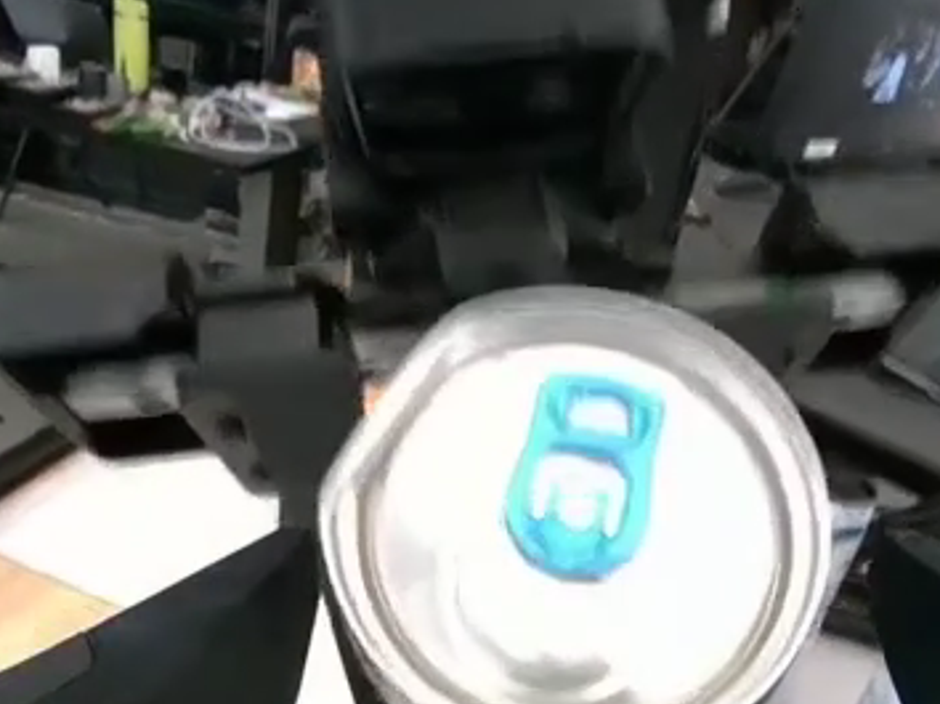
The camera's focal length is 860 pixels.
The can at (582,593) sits 1.6cm from the gripper's fingertips.
